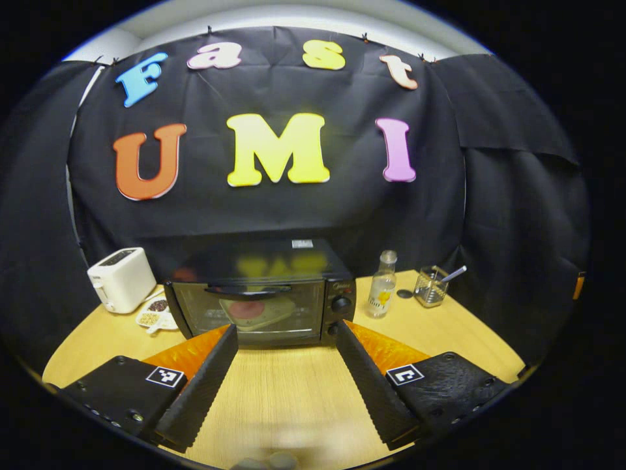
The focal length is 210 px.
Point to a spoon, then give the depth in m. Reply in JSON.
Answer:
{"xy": [454, 274], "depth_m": 0.442}

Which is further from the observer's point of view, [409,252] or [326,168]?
[409,252]

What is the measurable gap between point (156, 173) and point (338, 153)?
65.1cm

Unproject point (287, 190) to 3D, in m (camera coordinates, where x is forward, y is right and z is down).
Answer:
(0.675, -0.083, -0.167)

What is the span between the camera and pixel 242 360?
1.040 ft

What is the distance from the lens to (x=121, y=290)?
35.2 cm

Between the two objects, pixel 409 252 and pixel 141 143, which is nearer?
pixel 141 143

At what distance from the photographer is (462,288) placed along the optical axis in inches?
32.38

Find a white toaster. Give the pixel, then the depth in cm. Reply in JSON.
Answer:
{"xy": [122, 279], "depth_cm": 36.3}

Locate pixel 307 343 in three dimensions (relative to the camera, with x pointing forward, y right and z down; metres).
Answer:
(0.354, -0.005, 0.237)

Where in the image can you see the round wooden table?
(277, 398)

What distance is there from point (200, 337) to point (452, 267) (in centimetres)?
114.6

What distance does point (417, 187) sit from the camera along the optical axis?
2.541 feet

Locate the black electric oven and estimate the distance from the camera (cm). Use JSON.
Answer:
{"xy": [261, 294], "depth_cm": 28.6}

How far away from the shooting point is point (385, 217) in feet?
2.530

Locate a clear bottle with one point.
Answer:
[382, 284]

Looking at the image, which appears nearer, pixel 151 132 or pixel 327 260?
pixel 327 260

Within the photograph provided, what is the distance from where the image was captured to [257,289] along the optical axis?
11.51 inches

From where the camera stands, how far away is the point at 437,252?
2.895 feet

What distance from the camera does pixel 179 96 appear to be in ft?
1.591

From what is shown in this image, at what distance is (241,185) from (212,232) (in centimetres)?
20.0

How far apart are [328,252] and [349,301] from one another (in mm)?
133
